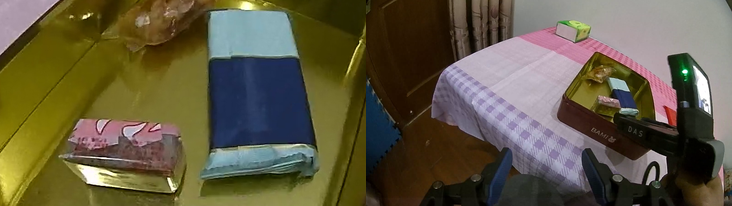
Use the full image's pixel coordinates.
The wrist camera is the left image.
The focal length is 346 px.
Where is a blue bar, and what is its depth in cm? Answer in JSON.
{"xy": [257, 93], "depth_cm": 17.9}
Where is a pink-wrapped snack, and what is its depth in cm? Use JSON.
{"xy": [128, 149], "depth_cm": 14.3}
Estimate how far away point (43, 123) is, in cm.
18.9
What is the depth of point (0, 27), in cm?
24.8
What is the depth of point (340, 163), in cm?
17.3
